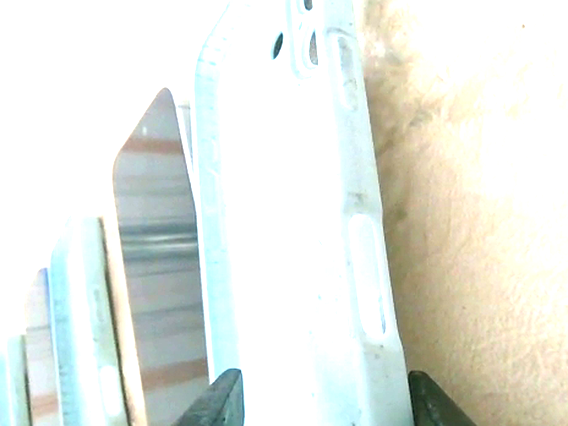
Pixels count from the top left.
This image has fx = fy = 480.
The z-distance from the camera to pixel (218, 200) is 6.1 inches.
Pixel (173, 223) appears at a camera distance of 6.9 inches.
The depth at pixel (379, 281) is 3.4 inches.
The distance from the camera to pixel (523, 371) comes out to 3.2 inches.
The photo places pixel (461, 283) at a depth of 3.7 inches.
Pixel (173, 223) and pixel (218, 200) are 1.2 inches apart.
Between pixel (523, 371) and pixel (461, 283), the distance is 0.8 inches.
